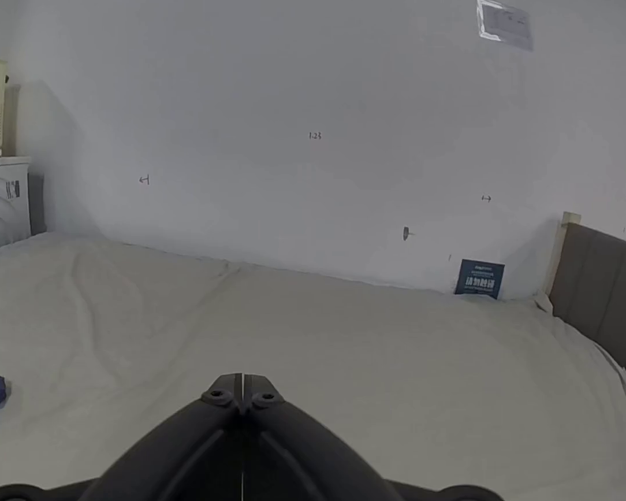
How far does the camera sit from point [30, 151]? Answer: 115.0 cm.
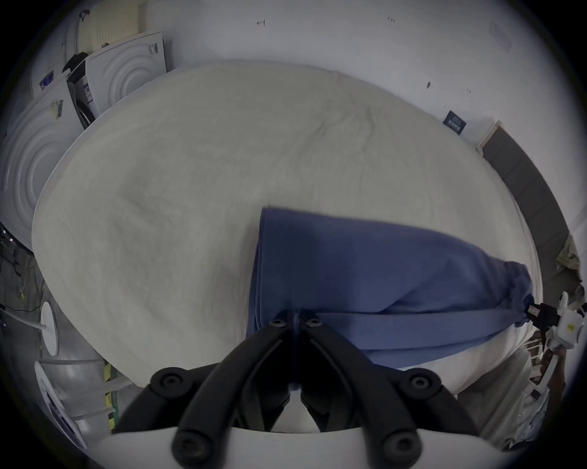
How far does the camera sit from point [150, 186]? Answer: 15.2 cm.
